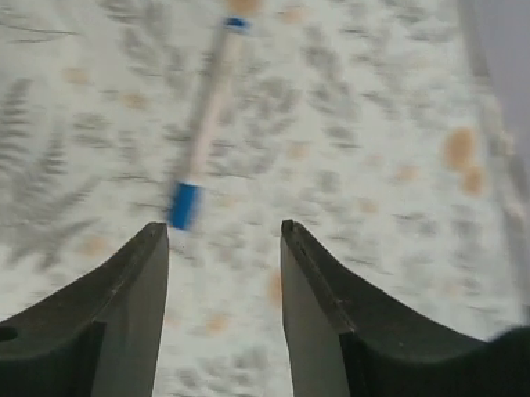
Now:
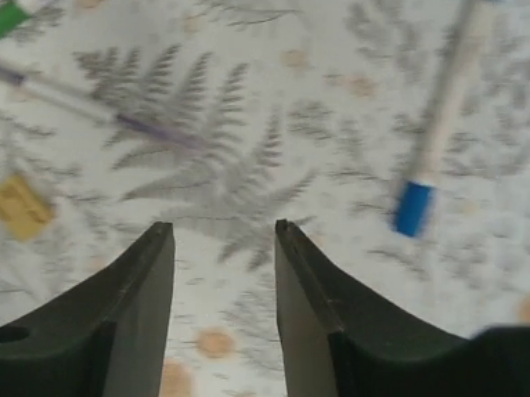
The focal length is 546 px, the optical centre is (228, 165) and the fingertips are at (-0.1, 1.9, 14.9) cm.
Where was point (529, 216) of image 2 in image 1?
[275, 206]
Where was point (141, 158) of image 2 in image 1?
out of view
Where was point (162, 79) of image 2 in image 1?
out of view
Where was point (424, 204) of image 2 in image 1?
[192, 200]
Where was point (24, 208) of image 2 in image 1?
out of view
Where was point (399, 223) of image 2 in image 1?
[173, 218]
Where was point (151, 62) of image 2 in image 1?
out of view
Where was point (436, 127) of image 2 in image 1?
[200, 136]
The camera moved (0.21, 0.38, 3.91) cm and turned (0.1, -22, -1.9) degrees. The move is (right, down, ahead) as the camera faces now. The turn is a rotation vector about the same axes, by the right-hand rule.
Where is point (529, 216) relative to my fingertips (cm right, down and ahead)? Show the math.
Match in image 1: (275, 206)
Lens distortion: small, but the parallax is too slight for a reliable depth
Depth ≈ 32.8 cm
Right of the camera ≈ 18.3 cm
Down from the camera ≈ 3.1 cm
From the fingertips = (right, down, depth) - fingertips = (18.3, 3.1, 32.8) - (-0.1, 1.9, 14.9) = (18.4, 1.2, 17.9) cm
Would the fingertips close on that exact spot? no
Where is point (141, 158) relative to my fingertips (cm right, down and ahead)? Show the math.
Match in image 1: out of view, so can't triangulate
Depth ≈ 29.8 cm
Right of the camera = (x - centre x) × depth / focal length = (141 - 228) × 29.8 / 546 = -4.7 cm
Down from the camera = (y - centre y) × depth / focal length = (158 - 165) × 29.8 / 546 = -0.4 cm
From the fingertips = (right, down, depth) - fingertips = (-4.7, -0.4, 29.8) - (-0.1, 1.9, 14.9) = (-4.6, -2.3, 14.9) cm
Would the fingertips close on that exact spot? no
